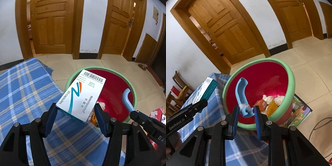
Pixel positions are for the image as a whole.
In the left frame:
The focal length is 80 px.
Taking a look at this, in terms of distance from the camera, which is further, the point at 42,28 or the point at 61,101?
the point at 42,28

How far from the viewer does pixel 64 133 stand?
0.427ft

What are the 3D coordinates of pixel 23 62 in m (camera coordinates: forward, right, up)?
(0.274, -0.271, 0.095)

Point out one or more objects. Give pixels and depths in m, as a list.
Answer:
- blue checked cloth [13, 95]: 0.161 m

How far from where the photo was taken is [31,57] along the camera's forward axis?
3.896 ft

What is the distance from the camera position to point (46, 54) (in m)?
1.368

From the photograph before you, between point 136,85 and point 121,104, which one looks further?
point 136,85

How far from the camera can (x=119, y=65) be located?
1.434m

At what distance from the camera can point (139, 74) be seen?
136.6 centimetres

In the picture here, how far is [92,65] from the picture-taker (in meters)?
1.274

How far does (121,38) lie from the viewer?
57.31 inches

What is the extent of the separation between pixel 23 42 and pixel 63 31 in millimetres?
692

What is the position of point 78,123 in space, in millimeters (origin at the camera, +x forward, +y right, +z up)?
(150, -8, -85)

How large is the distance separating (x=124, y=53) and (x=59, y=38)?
156.4 cm

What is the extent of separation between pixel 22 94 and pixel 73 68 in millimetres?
1027

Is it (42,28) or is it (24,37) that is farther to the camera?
(42,28)

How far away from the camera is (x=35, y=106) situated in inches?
6.23

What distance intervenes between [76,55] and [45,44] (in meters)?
0.659
